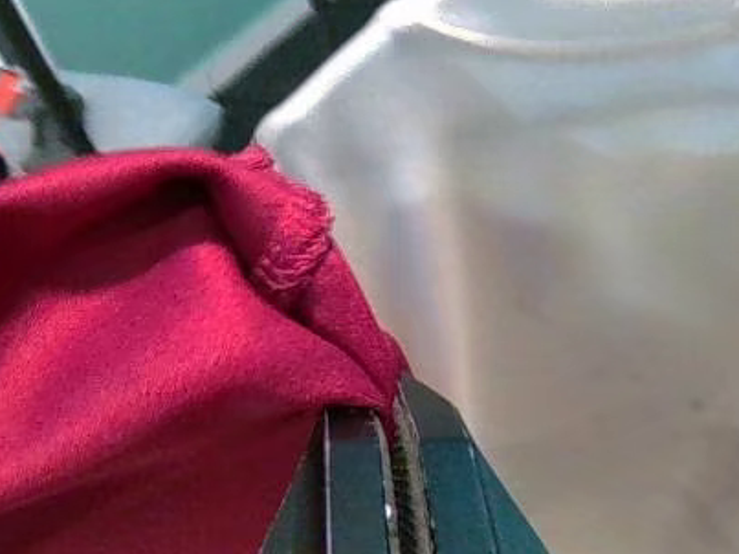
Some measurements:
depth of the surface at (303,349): 3.4 inches
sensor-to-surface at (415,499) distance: 3.1 inches
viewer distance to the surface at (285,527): 3.0 inches
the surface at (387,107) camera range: 9.3 inches
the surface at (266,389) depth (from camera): 3.4 inches
